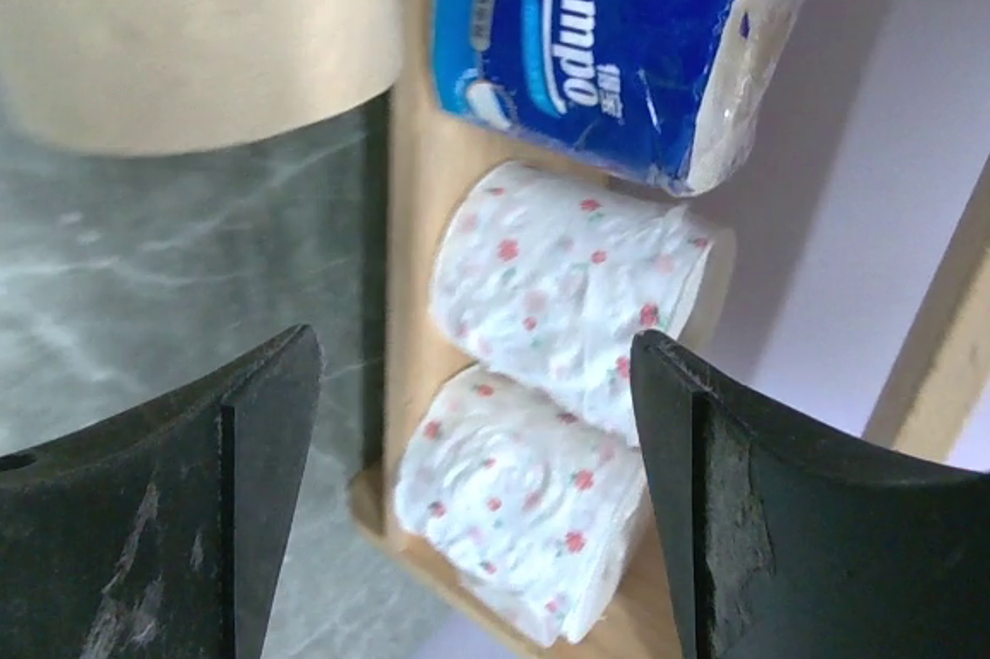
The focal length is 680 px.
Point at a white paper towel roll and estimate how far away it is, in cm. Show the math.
Pixel: (555, 266)
Edges: (454, 217), (697, 347)
Size in pixels = sqrt((697 - 454)**2 + (347 - 217)**2) = 276 px
Real size ~ 13.0 cm
Depth = focal length * real size / size in pixels = 680 * 13.0 / 276 = 32.0 cm
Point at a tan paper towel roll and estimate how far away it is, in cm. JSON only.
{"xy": [178, 0], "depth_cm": 14.8}
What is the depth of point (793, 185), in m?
0.45
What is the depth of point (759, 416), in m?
0.09
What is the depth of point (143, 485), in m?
0.07
